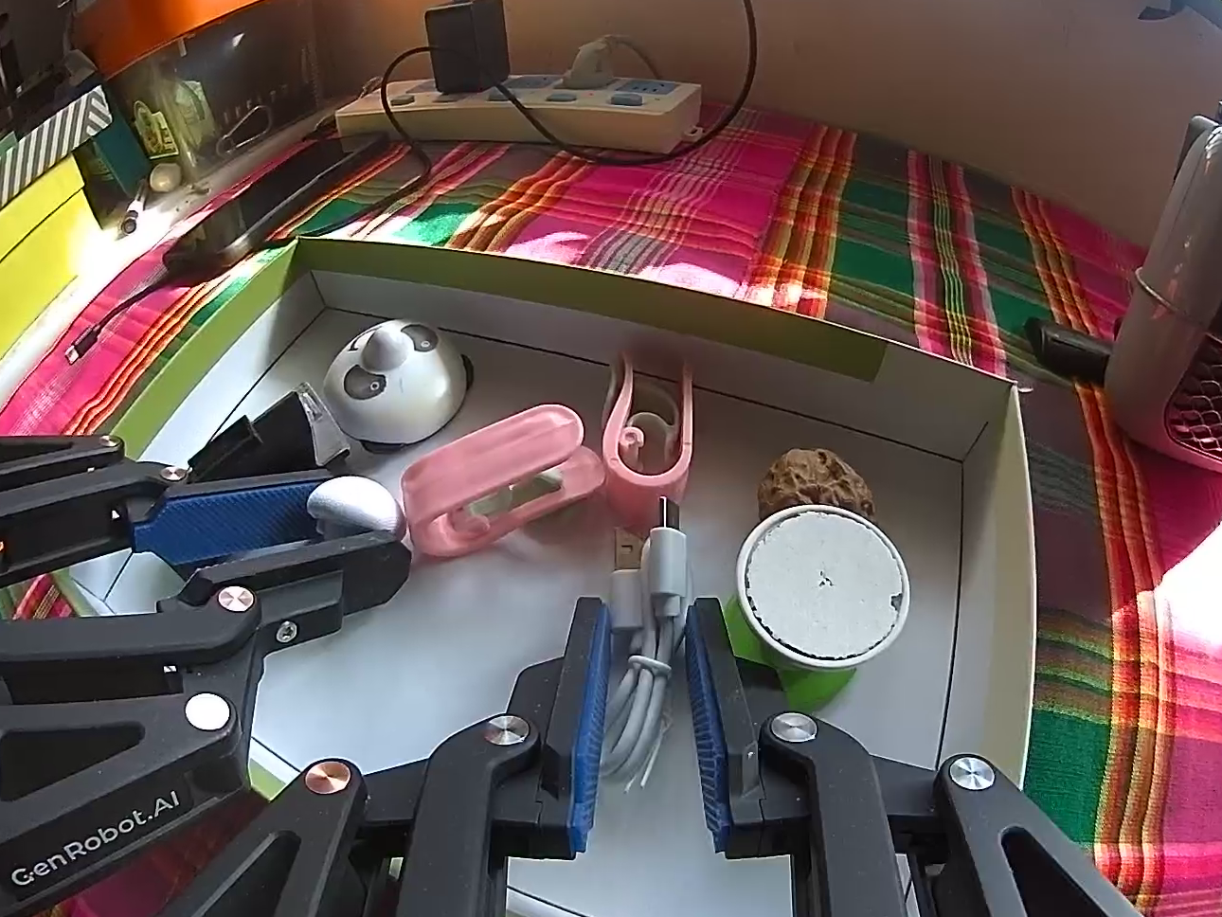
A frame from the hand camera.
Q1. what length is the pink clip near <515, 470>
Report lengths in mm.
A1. 44

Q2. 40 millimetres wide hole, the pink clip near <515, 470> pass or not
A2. yes

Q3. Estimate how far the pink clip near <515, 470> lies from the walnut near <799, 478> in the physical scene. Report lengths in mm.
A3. 63

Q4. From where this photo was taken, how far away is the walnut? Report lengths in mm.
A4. 125

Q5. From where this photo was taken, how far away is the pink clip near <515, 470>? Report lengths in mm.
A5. 127

